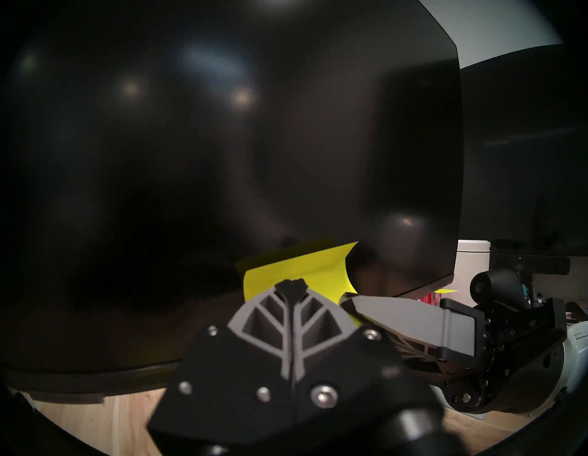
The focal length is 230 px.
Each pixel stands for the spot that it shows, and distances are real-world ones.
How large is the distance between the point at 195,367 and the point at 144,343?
0.05 meters

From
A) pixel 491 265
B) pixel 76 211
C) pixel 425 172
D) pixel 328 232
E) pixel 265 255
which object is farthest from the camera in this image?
pixel 491 265

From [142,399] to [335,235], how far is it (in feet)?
1.41

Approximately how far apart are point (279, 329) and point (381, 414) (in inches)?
1.80

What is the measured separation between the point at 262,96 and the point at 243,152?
33 mm

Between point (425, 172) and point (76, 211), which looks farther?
point (425, 172)

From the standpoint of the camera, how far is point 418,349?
0.12 m

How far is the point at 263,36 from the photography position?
0.361 ft

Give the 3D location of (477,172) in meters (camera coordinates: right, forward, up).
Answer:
(0.875, 0.941, 0.254)

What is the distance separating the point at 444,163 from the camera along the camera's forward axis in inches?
9.44

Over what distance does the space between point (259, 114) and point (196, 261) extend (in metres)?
0.08

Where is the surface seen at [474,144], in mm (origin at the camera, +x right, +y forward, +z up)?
(869, 939, 391)

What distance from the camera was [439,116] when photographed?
22.7 cm

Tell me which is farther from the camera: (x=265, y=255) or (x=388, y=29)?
(x=388, y=29)

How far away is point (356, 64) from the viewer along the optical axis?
0.494 ft

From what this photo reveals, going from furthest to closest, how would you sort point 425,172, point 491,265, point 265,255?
point 491,265 > point 425,172 > point 265,255

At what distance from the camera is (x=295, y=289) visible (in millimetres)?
108

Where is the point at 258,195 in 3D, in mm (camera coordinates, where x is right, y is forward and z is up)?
(-18, 119, 17)

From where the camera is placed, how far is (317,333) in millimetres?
85

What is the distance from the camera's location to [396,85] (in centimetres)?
17.9

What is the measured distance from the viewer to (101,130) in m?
0.07

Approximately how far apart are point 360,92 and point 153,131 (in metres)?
0.14
